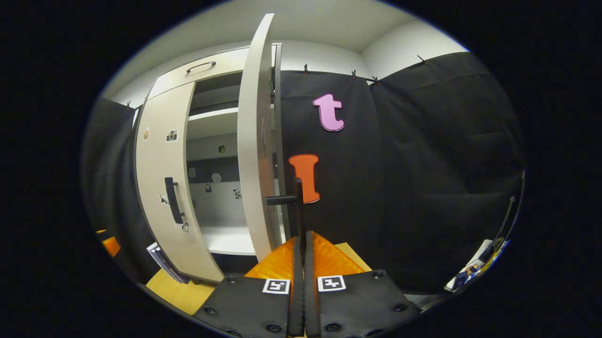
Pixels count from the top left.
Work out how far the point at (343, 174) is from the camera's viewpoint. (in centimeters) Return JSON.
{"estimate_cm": 89.0}
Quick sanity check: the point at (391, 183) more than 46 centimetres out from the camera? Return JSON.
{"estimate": true}
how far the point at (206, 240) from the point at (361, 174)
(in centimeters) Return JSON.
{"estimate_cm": 92.7}
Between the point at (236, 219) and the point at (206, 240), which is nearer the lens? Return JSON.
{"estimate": "point at (206, 240)"}
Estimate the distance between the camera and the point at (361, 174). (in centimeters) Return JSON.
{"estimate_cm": 91.6}
